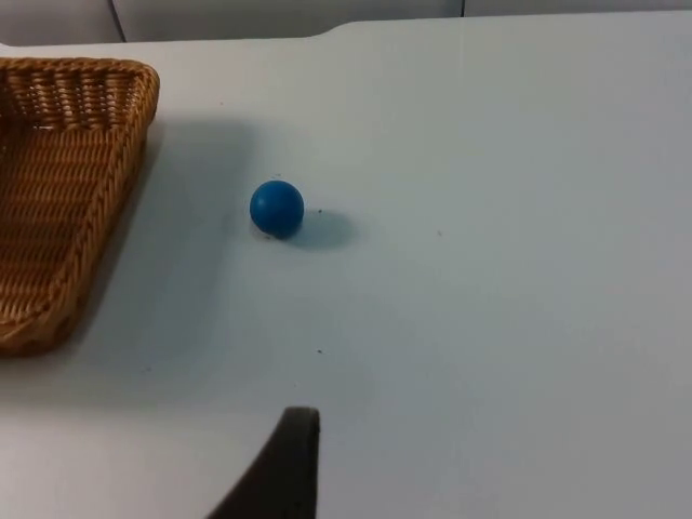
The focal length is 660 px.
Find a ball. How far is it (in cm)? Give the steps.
Pixel: (278, 209)
Endpoints: (270, 236), (284, 181)
Span in the image = √((284 - 270)² + (236 - 181)²) = 57 px
True span ≈ 4.5 cm
Distance from the camera = focal length · true span / span in the image = 660 · 4.5 / 57 = 52.1 cm
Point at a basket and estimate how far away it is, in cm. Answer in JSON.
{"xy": [65, 184], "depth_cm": 56.1}
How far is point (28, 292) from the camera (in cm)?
48.2
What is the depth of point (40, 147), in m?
0.595
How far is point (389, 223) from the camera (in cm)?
53.4
